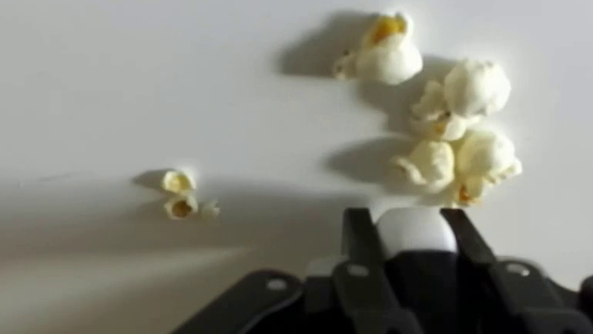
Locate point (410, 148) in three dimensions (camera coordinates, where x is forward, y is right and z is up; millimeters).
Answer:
(172, 34, 6)

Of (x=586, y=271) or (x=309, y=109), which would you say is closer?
(x=309, y=109)

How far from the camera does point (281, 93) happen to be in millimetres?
164

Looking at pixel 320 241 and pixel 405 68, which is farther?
pixel 320 241

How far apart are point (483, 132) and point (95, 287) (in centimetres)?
14.0

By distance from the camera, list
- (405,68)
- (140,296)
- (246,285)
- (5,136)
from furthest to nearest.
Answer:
(140,296)
(5,136)
(405,68)
(246,285)

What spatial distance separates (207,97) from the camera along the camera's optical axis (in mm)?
165

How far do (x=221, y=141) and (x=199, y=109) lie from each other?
0.039 ft

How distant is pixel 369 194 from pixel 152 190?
0.069m

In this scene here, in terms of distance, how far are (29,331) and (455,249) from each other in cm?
15.9

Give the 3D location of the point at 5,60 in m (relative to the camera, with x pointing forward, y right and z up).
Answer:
(0.161, -0.082, 0.030)

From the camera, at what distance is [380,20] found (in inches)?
6.01

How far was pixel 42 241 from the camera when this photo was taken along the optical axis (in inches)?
7.47

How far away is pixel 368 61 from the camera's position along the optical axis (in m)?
0.150

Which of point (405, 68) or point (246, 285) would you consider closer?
point (246, 285)

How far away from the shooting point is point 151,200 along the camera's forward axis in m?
0.181

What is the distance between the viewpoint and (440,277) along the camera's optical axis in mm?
138

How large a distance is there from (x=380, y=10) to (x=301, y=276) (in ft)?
0.304

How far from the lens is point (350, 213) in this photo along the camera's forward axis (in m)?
0.162

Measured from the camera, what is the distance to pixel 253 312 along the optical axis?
10.9 cm

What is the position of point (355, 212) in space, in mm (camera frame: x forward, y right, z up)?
(161, 17, -13)

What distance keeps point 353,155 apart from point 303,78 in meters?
0.029

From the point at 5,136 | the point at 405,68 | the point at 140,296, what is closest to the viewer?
the point at 405,68
